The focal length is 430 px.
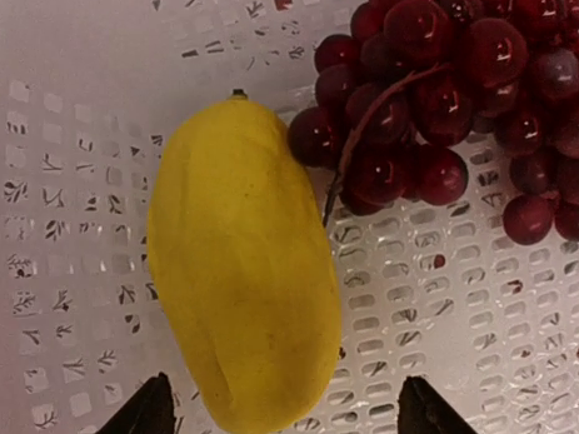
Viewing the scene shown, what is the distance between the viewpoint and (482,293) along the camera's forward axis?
165 mm

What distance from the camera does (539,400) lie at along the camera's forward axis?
0.156 meters

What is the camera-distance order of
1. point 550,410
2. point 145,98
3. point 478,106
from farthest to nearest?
point 145,98
point 550,410
point 478,106

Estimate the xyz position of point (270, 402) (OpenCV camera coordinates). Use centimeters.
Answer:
(-0.6, 6.0, 13.0)

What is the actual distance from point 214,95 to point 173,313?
10.6 cm

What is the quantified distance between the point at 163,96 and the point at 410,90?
0.128m

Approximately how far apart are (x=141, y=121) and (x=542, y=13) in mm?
178

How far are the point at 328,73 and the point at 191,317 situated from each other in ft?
0.300

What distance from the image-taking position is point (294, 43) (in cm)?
19.1

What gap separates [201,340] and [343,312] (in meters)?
0.064

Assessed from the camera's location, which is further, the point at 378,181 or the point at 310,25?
the point at 310,25

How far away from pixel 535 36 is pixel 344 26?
0.316ft

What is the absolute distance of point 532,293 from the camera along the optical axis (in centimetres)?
16.0

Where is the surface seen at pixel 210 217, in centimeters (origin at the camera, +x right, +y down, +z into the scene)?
(-2.3, 0.0, 12.6)

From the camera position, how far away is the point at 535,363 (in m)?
0.158

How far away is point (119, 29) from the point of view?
0.674 ft

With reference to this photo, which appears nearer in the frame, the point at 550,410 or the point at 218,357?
the point at 218,357

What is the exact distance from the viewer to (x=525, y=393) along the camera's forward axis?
15.8 centimetres

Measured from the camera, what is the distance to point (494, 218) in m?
0.166

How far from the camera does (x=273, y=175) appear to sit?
5.21 inches

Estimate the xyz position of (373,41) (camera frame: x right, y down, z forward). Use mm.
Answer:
(26, -53, 120)

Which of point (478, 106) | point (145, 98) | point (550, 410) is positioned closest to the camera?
point (478, 106)
